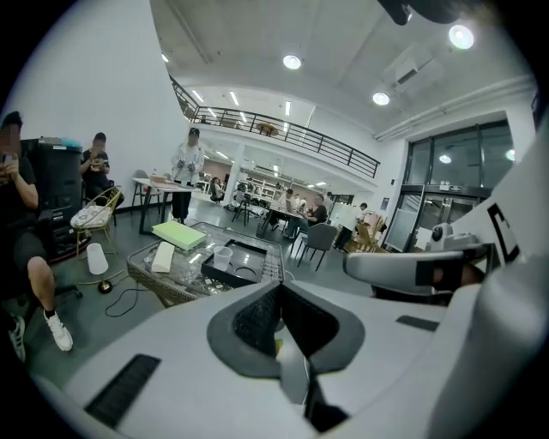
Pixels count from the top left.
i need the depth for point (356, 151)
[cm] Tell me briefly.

In this image, the depth of point (356, 151) is roughly 433.3 centimeters.

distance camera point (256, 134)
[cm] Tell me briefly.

The distance between the lens and point (256, 134) is 397.7 centimeters.

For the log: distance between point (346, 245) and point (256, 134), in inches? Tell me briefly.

The Euclidean distance from point (346, 245) to point (256, 134) measures 184.4 inches.

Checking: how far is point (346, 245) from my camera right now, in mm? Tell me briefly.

The depth of point (346, 245) is 3544 millimeters.

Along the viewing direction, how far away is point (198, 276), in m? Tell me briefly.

Point (198, 276) sits 0.406 meters from the camera.

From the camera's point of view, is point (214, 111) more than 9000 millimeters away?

No.

